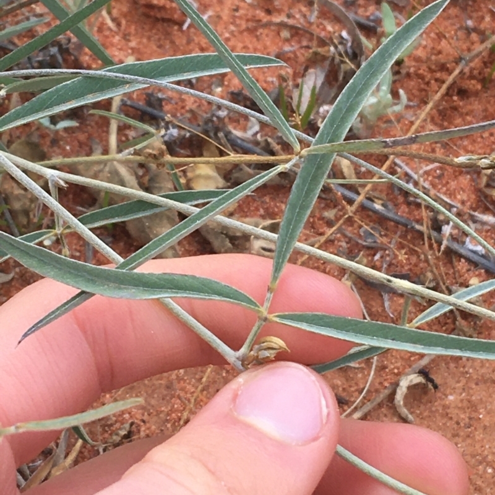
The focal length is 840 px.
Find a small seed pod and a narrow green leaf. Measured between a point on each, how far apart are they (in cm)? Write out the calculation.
Small seed pod: at (265, 351), depth ≈ 14.6 cm
Narrow green leaf: at (159, 240), depth ≈ 13.5 cm
Offset in the image plane ≈ 2.6 cm
Depth offset = 14.6 - 13.5 = 1.1 cm
Total distance = √(offset in the image plane² + depth offset²) = √(2.6² + 1.1²) = 2.8 cm
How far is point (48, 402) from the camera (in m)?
0.188
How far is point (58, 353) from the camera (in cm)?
19.2
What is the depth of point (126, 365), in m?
0.207
